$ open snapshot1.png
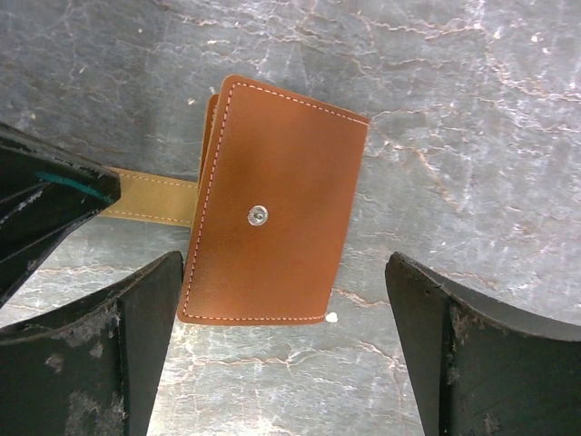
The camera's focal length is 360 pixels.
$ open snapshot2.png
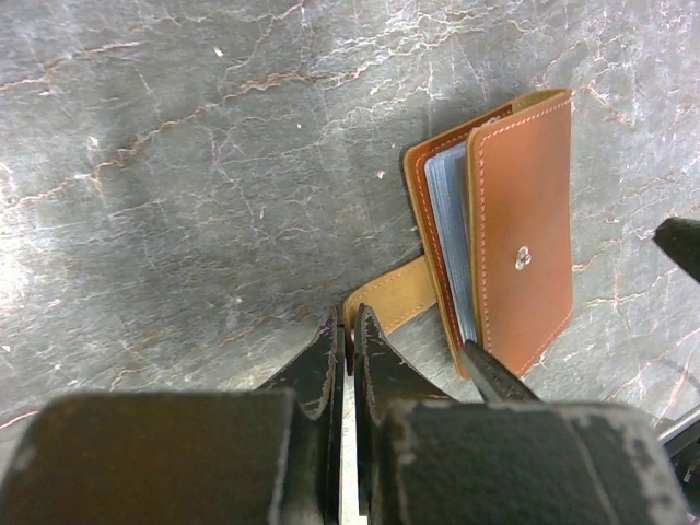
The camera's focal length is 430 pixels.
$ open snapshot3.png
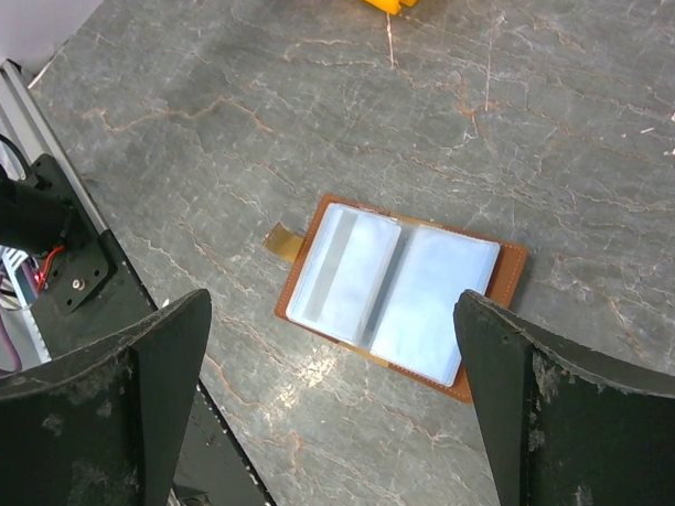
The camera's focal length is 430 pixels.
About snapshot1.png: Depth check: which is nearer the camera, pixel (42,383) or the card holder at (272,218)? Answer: That's pixel (42,383).
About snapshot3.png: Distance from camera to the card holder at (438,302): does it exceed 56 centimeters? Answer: no
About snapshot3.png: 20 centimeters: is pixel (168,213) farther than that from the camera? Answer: yes
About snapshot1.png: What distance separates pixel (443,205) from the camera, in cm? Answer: Around 20.6 centimeters.
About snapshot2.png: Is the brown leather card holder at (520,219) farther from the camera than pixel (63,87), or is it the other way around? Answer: The brown leather card holder at (520,219) is deeper.
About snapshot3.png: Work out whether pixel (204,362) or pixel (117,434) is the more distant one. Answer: Pixel (204,362) is further.
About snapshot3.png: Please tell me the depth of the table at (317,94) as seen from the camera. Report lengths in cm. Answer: The depth is 37.8 centimeters.
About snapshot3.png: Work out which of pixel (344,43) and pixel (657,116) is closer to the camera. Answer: Should be pixel (657,116).
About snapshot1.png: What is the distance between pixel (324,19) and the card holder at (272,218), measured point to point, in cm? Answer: About 9.7 centimeters.
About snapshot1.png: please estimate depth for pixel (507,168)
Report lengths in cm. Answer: That's 21.2 centimeters.
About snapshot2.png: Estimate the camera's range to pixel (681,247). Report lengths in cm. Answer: About 16.0 centimeters.
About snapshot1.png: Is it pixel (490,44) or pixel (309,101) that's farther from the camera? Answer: Pixel (490,44) is further away.
